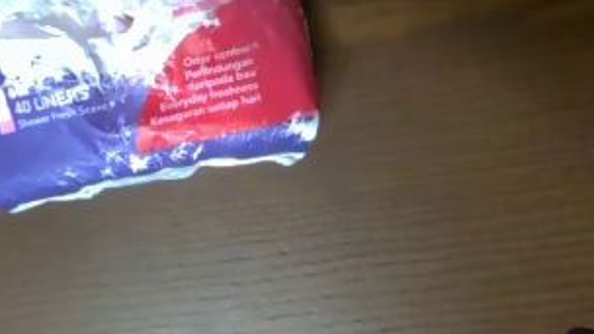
Input: depth from camera for the spot at pixel <507, 131>
Output: 26.6cm
Input: how far is the spot at pixel <251, 317> from the spot at pixel <335, 22> in real life
Output: 12.9cm
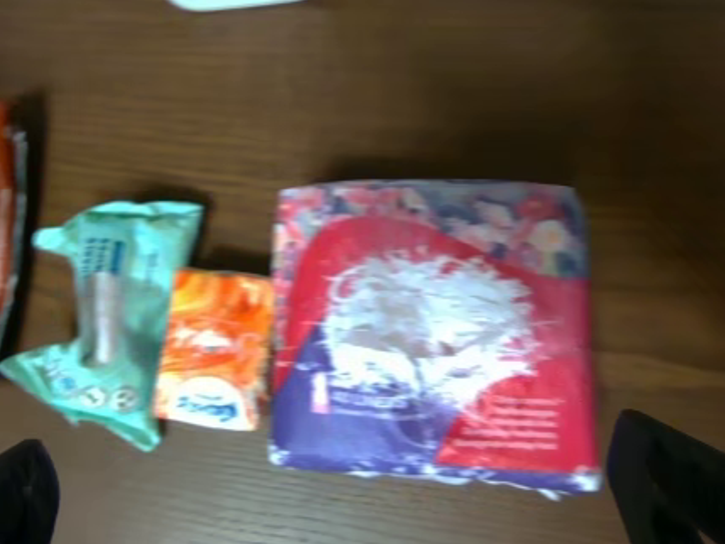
Input: depth from camera for the spot at pixel <475, 102>
Output: 28.9cm
Input: how far is the spot at pixel <670, 218> from the spot at pixel <95, 424> in real life
Output: 31.1cm
